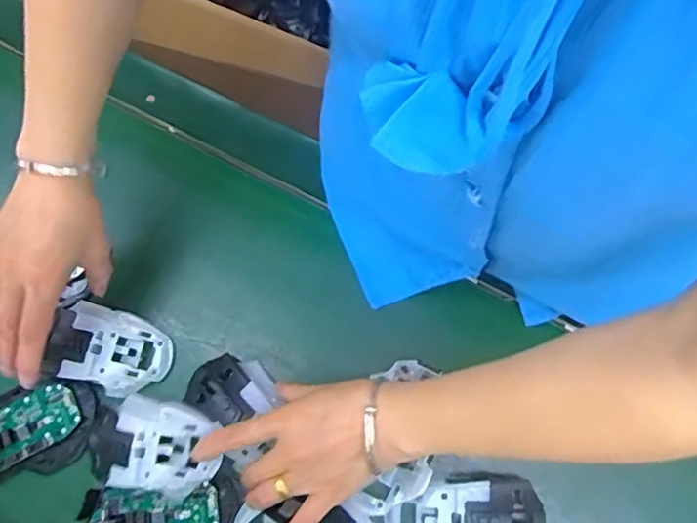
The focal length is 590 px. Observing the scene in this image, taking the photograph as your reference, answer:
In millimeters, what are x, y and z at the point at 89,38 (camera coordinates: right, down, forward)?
(-167, -144, 379)

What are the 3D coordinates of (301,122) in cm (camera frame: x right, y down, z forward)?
(-5.1, -15.0, 63.5)

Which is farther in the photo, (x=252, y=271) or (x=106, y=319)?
(x=252, y=271)

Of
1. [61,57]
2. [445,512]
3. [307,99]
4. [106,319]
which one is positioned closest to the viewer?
[61,57]

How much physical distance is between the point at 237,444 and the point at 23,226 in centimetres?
21.2

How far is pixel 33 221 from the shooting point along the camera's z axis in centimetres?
40.5

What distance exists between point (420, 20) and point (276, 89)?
17.54 inches

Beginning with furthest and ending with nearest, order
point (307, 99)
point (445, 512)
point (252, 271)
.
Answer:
1. point (307, 99)
2. point (252, 271)
3. point (445, 512)

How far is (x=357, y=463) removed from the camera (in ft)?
1.30

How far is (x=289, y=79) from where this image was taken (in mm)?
617

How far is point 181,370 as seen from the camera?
49.0cm

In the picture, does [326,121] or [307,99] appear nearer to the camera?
[326,121]

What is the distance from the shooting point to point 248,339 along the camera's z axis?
501mm

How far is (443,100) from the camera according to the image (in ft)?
0.70

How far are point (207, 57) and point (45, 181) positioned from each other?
0.826 ft

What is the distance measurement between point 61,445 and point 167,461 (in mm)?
106

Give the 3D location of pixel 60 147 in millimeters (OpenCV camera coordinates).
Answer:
(-196, -77, 400)

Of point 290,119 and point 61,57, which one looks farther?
point 290,119

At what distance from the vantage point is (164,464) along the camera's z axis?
430 mm

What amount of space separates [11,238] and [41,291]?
0.04 m

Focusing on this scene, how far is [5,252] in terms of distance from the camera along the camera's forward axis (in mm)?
411

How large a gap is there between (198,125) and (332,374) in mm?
273

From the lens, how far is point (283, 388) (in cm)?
46.0
